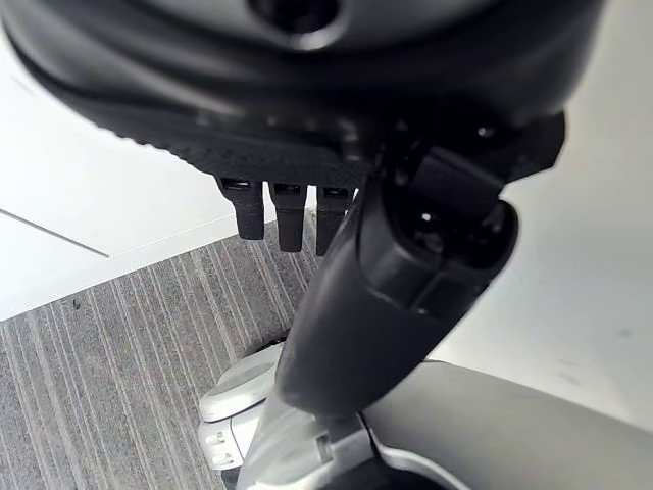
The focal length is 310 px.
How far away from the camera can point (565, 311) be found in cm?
14.0

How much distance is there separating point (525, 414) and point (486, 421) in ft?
0.039

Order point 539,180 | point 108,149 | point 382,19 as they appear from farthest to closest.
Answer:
point 108,149 > point 539,180 > point 382,19

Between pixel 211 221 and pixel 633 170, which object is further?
pixel 211 221

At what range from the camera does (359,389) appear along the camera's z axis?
71 mm

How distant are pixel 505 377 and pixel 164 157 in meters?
0.414

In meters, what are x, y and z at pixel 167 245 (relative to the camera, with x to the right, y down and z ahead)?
(-0.335, -0.022, 0.600)

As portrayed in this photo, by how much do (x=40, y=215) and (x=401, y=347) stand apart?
0.500 meters

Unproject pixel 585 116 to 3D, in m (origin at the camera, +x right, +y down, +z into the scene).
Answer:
(0.083, -0.047, 0.104)

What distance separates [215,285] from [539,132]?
2.220ft

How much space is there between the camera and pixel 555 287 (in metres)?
0.141

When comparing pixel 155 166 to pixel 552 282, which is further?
pixel 155 166

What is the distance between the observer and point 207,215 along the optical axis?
22.00 inches

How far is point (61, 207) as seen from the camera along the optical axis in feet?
1.252

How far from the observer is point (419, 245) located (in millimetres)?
50

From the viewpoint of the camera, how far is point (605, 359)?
0.129 metres

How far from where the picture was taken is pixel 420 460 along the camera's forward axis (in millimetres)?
67

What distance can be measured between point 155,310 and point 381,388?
687 mm

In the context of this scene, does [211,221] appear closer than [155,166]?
No

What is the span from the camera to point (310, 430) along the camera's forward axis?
0.276 ft

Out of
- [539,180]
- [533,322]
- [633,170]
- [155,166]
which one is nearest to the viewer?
[633,170]

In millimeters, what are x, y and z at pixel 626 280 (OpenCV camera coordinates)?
(102, 8, 110)

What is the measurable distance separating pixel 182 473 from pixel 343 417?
686 millimetres
